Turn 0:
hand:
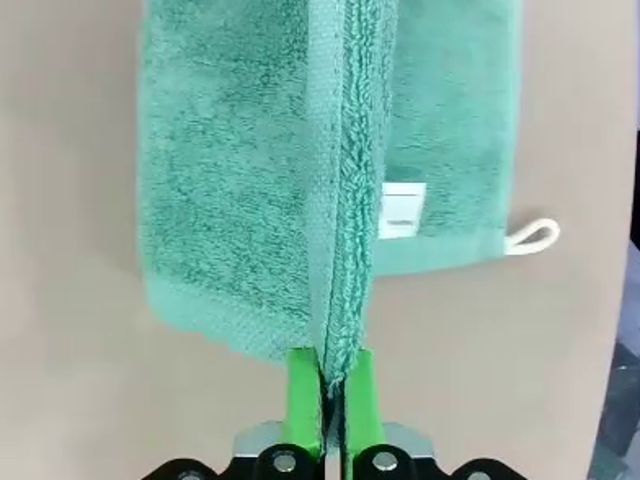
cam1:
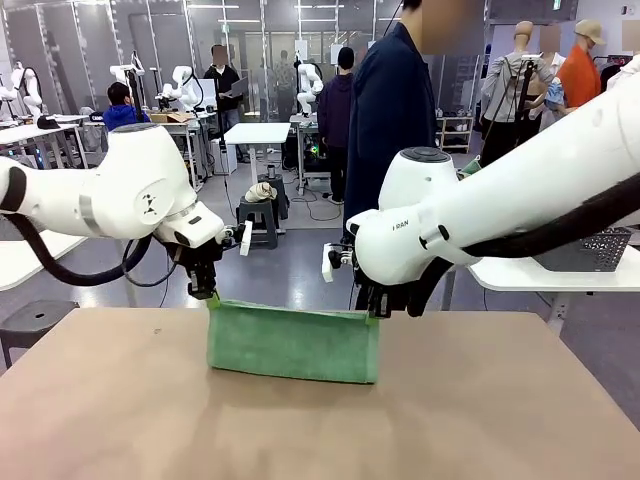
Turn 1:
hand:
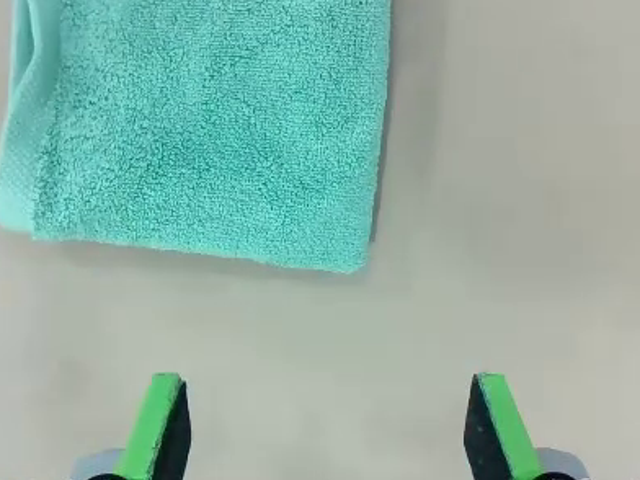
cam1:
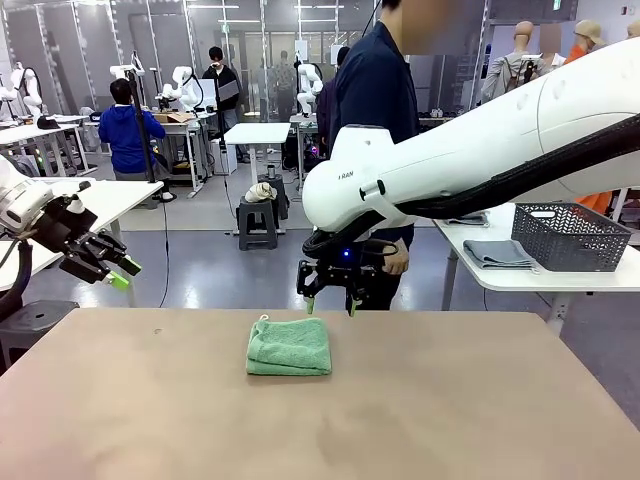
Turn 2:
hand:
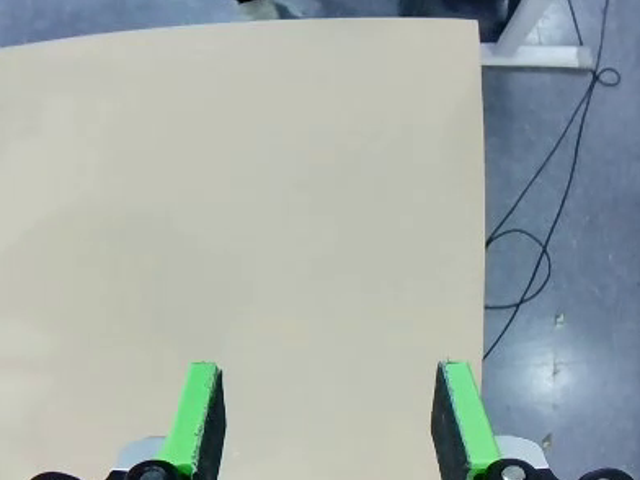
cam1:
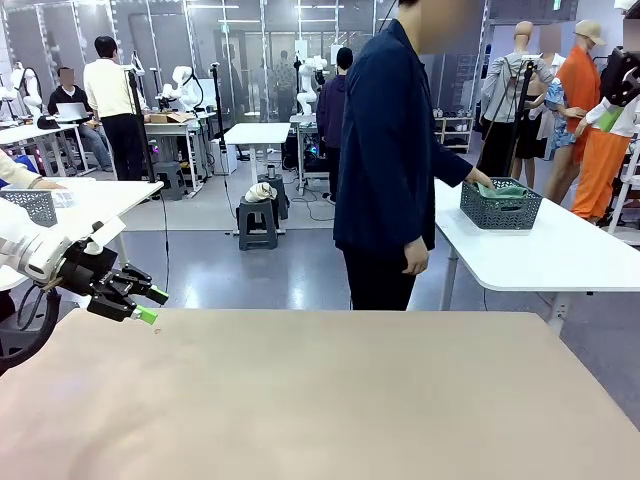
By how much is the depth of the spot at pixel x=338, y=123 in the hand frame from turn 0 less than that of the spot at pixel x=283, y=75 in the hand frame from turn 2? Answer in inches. 20.4 inches.
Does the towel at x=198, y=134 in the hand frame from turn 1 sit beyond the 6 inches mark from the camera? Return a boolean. True
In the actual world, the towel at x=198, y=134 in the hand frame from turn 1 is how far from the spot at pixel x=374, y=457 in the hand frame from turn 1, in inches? 8.1 inches.
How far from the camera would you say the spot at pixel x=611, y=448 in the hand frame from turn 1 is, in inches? 12.0 inches.
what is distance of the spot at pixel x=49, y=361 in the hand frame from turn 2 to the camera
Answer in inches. 26.3 inches.
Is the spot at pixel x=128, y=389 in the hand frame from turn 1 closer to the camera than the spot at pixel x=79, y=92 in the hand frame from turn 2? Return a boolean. True
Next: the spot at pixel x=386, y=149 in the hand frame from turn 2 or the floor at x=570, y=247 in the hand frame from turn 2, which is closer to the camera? The spot at pixel x=386, y=149 in the hand frame from turn 2.
